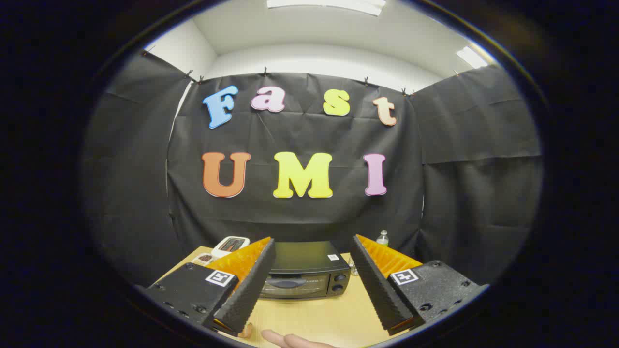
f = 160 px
Between the black toaster oven at pixel (302, 272) and the small dish at pixel (204, 258), the nearer to the camera turns out to be the black toaster oven.
The image puts point (286, 268) at a depth of 15 in.
Of point (285, 215) and point (337, 88), the one farther from the camera is point (337, 88).
For point (235, 245) versus point (209, 118), the deeper object is point (209, 118).
From where the picture was taken, point (187, 168) is about 28 in away.
Point (441, 139) sits 32 in from the camera.
